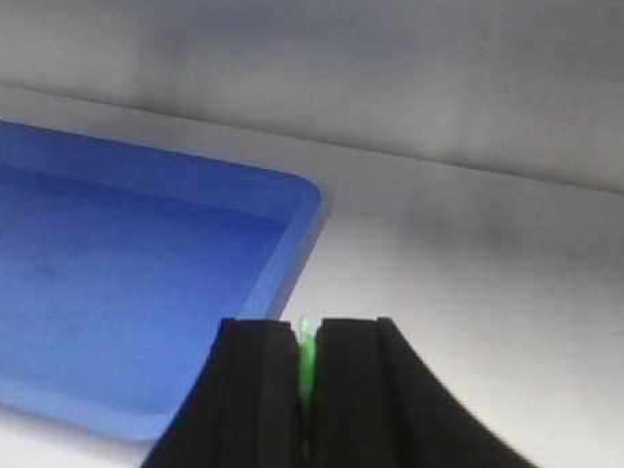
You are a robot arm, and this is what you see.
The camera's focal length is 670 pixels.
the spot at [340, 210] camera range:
539 millimetres.
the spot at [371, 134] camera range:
638 millimetres.
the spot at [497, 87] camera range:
583 millimetres.
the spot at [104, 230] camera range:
485 millimetres.
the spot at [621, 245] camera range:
524 millimetres.
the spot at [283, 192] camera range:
510 millimetres.
